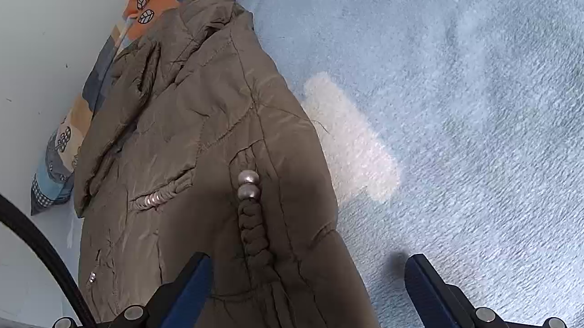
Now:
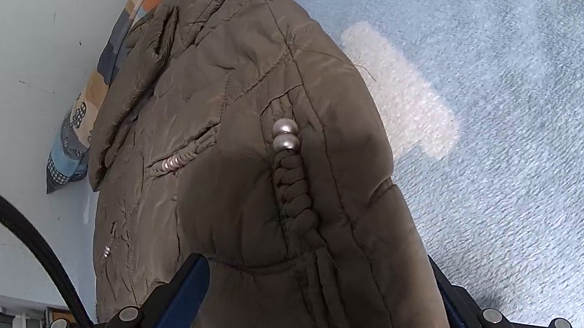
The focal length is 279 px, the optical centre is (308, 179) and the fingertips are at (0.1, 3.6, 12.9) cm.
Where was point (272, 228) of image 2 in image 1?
[238, 264]
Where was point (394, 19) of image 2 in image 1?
[350, 70]
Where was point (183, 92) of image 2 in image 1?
[164, 132]
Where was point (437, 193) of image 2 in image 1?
[380, 232]
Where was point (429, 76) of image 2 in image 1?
[377, 126]
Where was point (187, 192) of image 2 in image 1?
[168, 228]
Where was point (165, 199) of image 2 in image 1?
[148, 233]
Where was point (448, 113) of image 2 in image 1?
[392, 161]
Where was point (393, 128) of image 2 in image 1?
[343, 175]
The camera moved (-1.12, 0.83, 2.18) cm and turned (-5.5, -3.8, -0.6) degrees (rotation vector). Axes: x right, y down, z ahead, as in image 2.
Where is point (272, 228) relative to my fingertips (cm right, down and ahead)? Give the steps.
In image 1: (238, 264)
Lens distortion: too large to triangulate
Depth by eye ≈ 11.2 cm
Right of the camera = (x − centre x) × depth / focal length = (272 − 308) × 11.2 / 279 = -1.4 cm
Down from the camera = (y − centre y) × depth / focal length = (228 − 179) × 11.2 / 279 = 2.0 cm
From the fingertips = (right, down, depth) − fingertips = (-1.4, 2.0, 11.2) − (0.1, 3.6, 12.9) = (-1.5, -1.6, -1.7) cm
Between the fingers? no
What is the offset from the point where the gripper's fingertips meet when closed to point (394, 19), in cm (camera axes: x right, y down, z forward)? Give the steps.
In image 1: (350, 70)
Lens distortion: too large to triangulate
Depth by eye ≈ 14.0 cm
Right of the camera ≈ 5.2 cm
Down from the camera ≈ -9.6 cm
From the fingertips = (right, down, depth) − fingertips = (5.2, -9.6, 14.0) − (0.1, 3.6, 12.9) = (5.1, -13.2, 1.1) cm
Between the fingers? no
